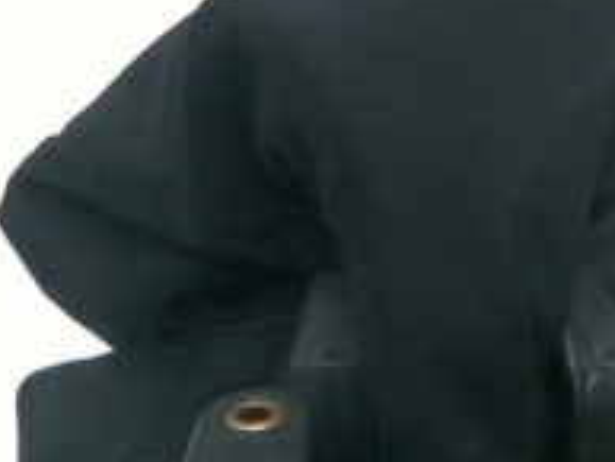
estimated depth of pixel [578, 148]: 9 cm
pixel [243, 211]/pixel [412, 285] farther from lens: Pixel [243, 211]
farther of pixel [441, 358] and pixel [205, 39]: Pixel [205, 39]
